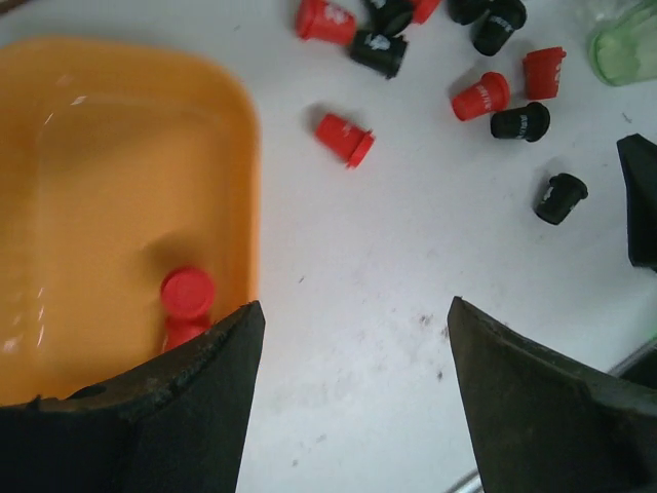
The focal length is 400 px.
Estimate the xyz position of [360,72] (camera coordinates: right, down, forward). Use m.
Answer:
(0.027, -0.153, 0.348)

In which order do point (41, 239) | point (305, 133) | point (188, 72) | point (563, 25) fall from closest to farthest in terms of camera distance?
point (188, 72) < point (41, 239) < point (305, 133) < point (563, 25)

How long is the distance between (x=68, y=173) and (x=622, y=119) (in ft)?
1.749

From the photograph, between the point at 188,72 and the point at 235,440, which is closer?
the point at 235,440

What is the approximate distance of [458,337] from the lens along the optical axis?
0.130 meters

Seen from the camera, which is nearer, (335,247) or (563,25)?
(335,247)

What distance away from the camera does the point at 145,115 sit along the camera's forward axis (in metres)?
0.298

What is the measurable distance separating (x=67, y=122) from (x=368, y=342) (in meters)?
0.292

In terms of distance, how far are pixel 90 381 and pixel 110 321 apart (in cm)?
4.6

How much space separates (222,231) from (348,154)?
11.8 centimetres

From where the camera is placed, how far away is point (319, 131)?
1.059 feet

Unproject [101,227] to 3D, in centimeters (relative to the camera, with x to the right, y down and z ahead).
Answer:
(-16.8, -1.5, 29.5)

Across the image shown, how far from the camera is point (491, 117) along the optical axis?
0.383 metres

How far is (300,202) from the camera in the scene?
338 mm

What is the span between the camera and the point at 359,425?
35.9cm

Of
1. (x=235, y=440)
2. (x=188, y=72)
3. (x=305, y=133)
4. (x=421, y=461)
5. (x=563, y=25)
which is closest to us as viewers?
(x=235, y=440)

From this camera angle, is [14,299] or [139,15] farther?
[139,15]

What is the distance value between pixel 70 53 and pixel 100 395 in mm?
248

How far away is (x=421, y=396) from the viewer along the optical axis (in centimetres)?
37.5

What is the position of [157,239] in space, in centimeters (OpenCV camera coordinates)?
(-13.1, -0.6, 30.6)

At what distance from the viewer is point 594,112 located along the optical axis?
1.382 feet

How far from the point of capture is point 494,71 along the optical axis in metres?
0.385

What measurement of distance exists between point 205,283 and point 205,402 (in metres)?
0.199
